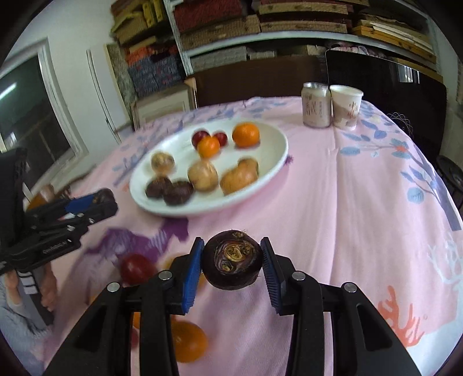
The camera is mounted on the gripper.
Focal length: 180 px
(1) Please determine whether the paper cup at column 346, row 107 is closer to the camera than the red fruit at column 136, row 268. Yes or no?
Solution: no
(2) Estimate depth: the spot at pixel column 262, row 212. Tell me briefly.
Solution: Its depth is about 7.9 inches.
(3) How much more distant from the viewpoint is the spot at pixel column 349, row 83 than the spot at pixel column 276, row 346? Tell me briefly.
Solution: 24.2 inches more distance.
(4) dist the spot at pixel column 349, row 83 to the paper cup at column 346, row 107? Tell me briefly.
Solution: Approximately 29.5 inches.
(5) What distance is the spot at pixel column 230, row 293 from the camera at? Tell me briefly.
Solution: The spot at pixel column 230, row 293 sits about 5.4 inches away.
